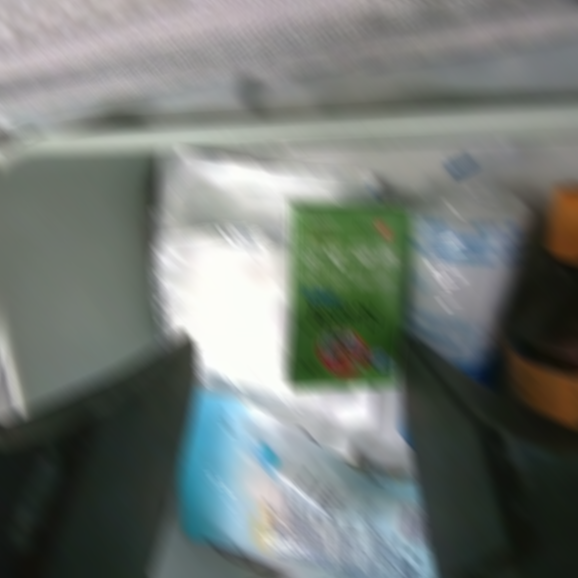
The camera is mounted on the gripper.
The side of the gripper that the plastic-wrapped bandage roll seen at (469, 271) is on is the right.
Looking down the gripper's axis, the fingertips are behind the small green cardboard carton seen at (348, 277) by 1.0 centimeters.
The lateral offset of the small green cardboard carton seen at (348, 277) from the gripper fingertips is 1.5 centimeters to the right.
